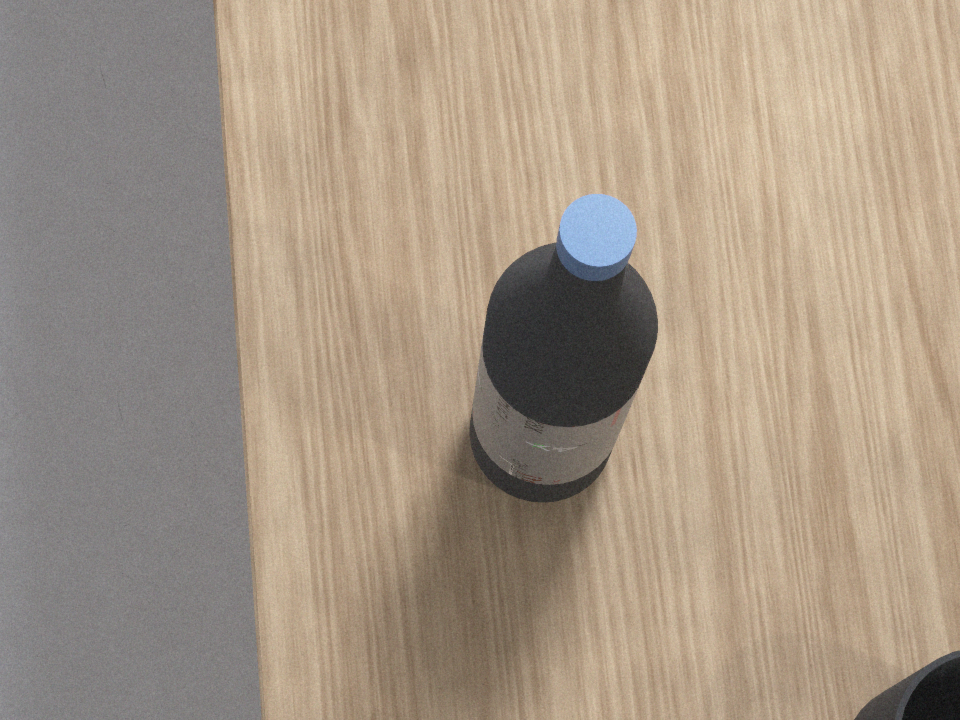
(1) Length of the straight line joining the bottle at pixel x=562, y=356 and the spot at x=537, y=473 (inches)?
Solution: 6.1 inches
(2) The spot at x=930, y=691 — depth (inches)?
Solution: 41.4 inches
(3) Between the bottle at pixel x=562, y=356 and the spot at x=867, y=555, what's closest to the camera?
Solution: the bottle at pixel x=562, y=356
(4) Looking at this photo, what's the depth of the spot at x=537, y=473 (inches)?
Solution: 40.0 inches
